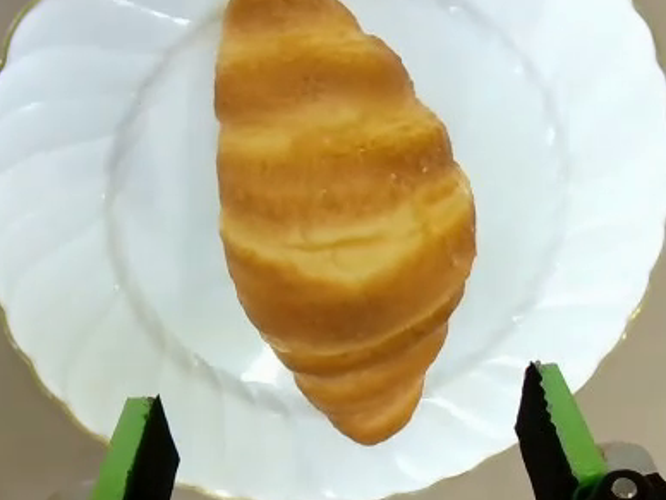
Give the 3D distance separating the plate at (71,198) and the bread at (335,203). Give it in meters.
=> 0.079 m
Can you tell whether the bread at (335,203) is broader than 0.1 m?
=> No.
